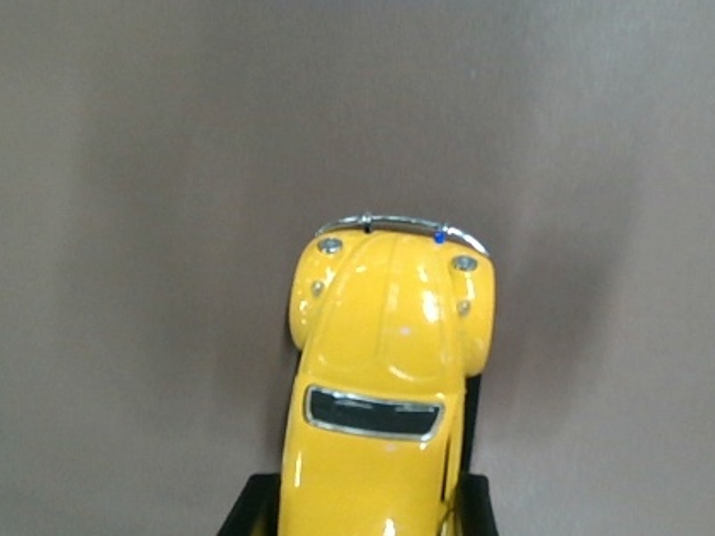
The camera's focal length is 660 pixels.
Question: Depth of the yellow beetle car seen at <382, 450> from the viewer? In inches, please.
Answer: Depth: 5.3 in.

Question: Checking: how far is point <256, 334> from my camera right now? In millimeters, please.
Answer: I'd estimate 175 mm.

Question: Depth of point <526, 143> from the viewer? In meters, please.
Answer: The depth is 0.162 m.

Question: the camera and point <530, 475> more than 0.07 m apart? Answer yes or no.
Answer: Yes.

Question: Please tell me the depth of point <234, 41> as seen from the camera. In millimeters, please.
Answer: It's about 169 mm away.

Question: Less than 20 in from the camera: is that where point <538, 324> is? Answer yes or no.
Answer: Yes.

